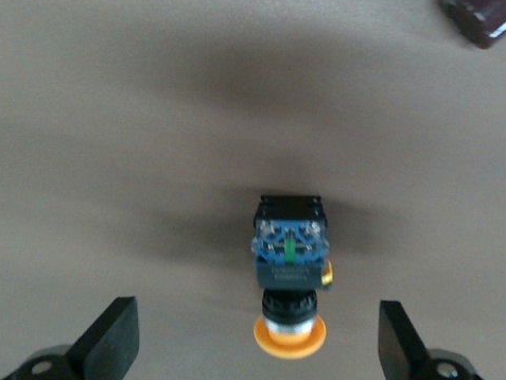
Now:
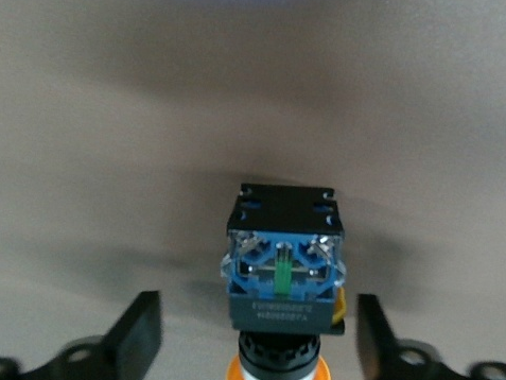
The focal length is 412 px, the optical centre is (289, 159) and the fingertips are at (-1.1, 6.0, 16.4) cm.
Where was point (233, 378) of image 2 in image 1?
[259, 325]
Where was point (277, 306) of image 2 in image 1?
[287, 270]
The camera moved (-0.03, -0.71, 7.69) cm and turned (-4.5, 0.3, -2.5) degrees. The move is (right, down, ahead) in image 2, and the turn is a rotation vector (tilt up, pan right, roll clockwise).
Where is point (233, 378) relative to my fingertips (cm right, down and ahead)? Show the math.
Same point in image 1: (259, 325)
Lens distortion: small
Corrected for the turn = (259, 325) rotated by (4.5, -0.3, 2.5) degrees = (251, 287)
Disparity in y = 287 - 378 = -91 px
Pixels from centre = 287 - 159 = 128 px
Depth = (focal length * move down - pixels from centre * move ahead) / disparity = (412 * (-0.71) - 128 * 7.69) / (-91) = (-292.52 - 984.32) / (-91) = -1276.84 / (-91) = 14.0 cm
Right of the camera = (x - centre x) * depth / focal length = (233 - 289) * 14.0 / 412 = -1.9 cm
Down from the camera = (y - centre y) * depth / focal length = (378 - 159) * 14.0 / 412 = 7.4 cm
Offset = (right, down, depth) - fingertips = (-1.9, 7.4, 14.0) - (-1.1, 6.0, 16.4) = (-0.8, 1.4, -2.4) cm
Between the fingers? maybe
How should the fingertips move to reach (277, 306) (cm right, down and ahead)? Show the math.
Same point in image 1: (287, 270)
Lens distortion: small
Corrected for the turn = (287, 270) rotated by (4.5, -0.3, 2.5) degrees = (281, 236)
Disparity in y = 236 - 306 = -70 px
Pixels from centre = 236 - 159 = 77 px
Depth = (focal length * move down - pixels from centre * move ahead) / disparity = (412 * (-0.71) - 77 * 7.69) / (-70) = (-292.52 - 592.13) / (-70) = -884.65 / (-70) = 12.6 cm
Right of the camera = (x - centre x) * depth / focal length = (277 - 289) * 12.6 / 412 = -0.4 cm
Down from the camera = (y - centre y) * depth / focal length = (306 - 159) * 12.6 / 412 = 4.5 cm
Offset = (right, down, depth) - fingertips = (-0.4, 4.5, 12.6) - (-1.1, 6.0, 16.4) = (0.7, -1.5, -3.8) cm
Between the fingers? no
